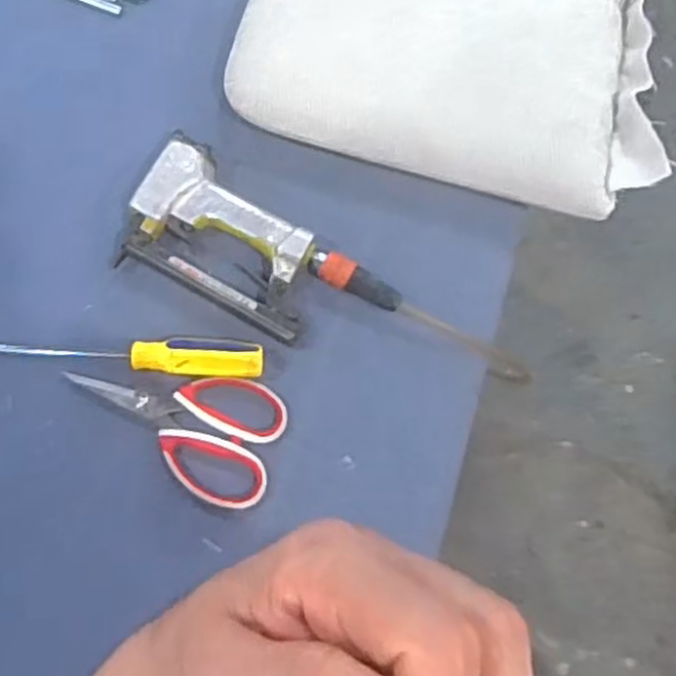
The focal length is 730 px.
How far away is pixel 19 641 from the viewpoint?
59.0 centimetres

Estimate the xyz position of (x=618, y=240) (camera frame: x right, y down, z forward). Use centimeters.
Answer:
(50.8, -20.2, 149.3)

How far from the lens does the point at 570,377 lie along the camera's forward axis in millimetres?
1484

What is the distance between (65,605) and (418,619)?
1.520ft

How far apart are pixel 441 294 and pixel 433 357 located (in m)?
0.063

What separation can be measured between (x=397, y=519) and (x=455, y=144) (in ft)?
1.081

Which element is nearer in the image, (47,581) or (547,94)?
(47,581)

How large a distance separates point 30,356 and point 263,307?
212 millimetres

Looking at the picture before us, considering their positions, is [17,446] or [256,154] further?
[256,154]

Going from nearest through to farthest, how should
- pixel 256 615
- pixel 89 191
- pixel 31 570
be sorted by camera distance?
1. pixel 256 615
2. pixel 31 570
3. pixel 89 191

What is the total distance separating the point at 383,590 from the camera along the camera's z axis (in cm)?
23.4

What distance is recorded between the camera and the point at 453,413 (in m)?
0.682

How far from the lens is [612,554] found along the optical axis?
4.591 feet

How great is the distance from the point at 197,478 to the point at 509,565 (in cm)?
87.3

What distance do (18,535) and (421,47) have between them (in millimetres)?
562

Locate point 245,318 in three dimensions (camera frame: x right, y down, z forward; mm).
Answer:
(-86, -21, 655)

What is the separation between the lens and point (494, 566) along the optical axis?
1370mm

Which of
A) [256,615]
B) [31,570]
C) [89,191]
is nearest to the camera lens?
[256,615]

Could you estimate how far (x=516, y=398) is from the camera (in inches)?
55.90

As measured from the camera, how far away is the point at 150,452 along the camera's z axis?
627mm

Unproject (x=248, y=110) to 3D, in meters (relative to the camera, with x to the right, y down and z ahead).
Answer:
(-0.088, -0.220, 0.678)

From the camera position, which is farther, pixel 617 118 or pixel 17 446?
pixel 617 118

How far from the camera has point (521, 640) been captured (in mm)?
246
